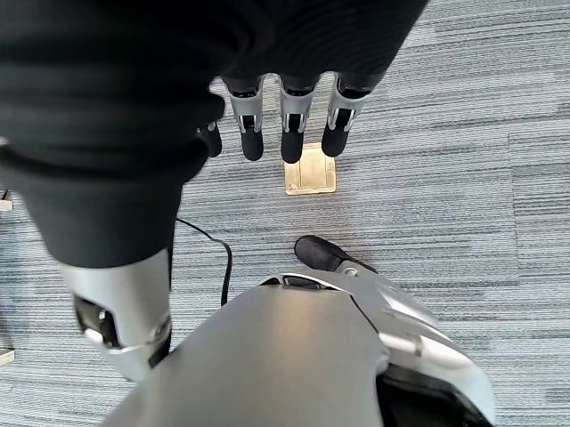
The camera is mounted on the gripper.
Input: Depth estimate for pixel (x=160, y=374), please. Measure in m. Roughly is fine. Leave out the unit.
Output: 0.08
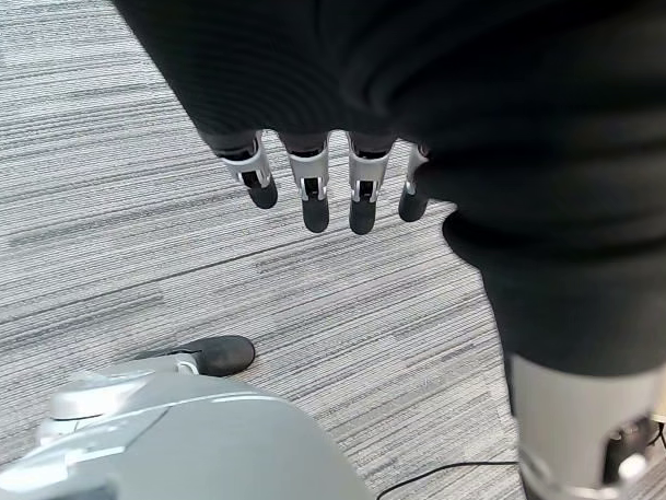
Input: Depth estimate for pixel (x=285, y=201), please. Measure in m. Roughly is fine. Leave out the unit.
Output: 0.60
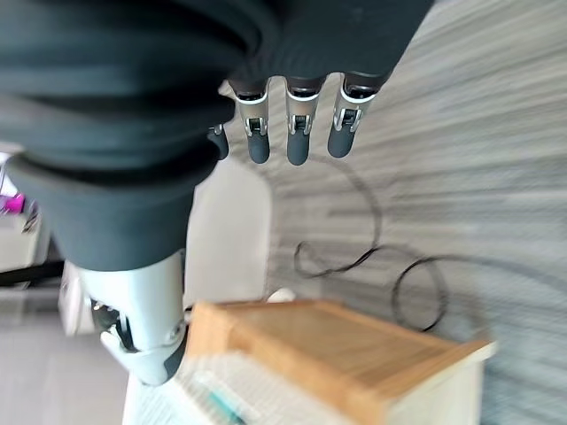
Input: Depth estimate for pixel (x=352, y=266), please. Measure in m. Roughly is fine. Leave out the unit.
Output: 0.75
